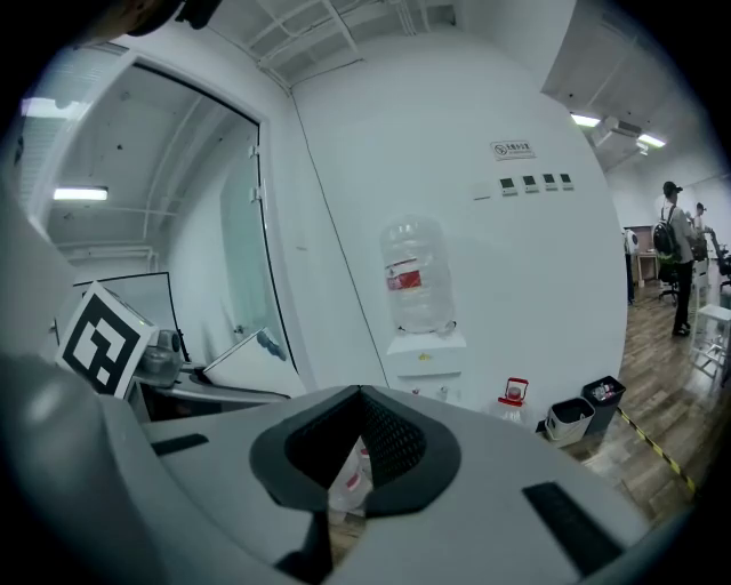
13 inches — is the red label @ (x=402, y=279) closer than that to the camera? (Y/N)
N.

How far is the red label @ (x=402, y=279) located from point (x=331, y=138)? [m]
roughly 1.016 metres

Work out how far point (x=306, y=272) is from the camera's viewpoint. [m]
Maybe 0.948 metres.

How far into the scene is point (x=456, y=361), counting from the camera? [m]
About 0.545 metres from the camera.

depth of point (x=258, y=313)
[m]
It's about 0.923 metres away.

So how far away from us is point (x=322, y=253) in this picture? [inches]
About 37.8 inches from the camera.

